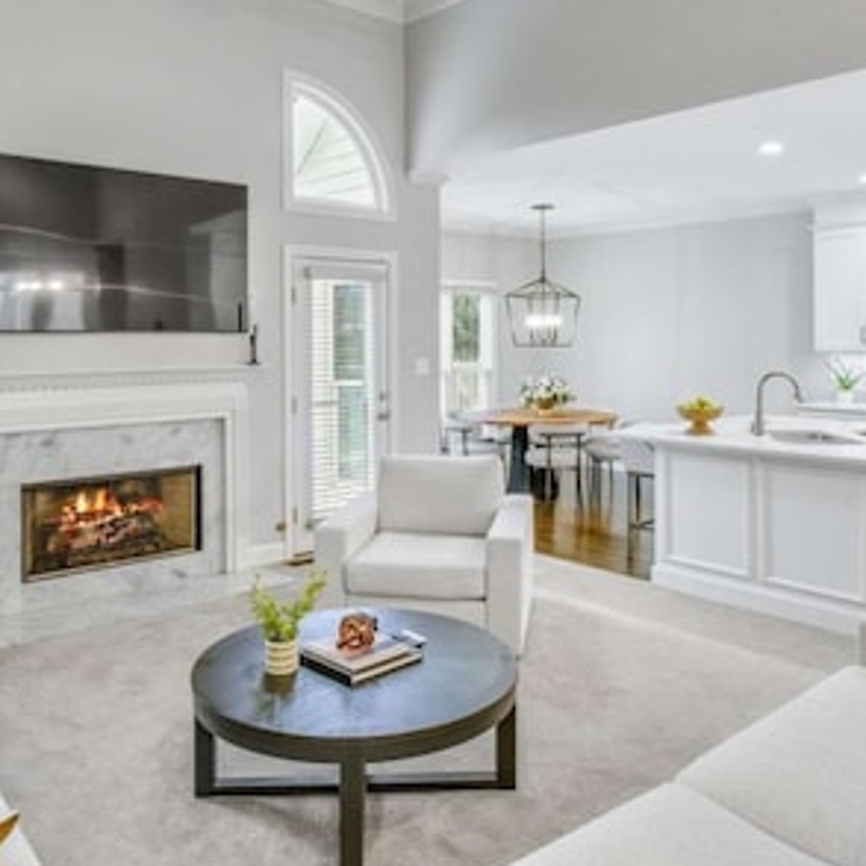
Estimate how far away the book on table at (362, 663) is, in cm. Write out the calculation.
Edges: (301, 662), (423, 655)
Actual size ~ 38.6 cm
Size in pixels = sqrt((423 - 301)**2 + (662 - 655)**2) = 122 px
Focal length ~ 860 px
Distance = focal length * actual size / size in pixels = 860 * 38.6 / 122 = 272.1 cm
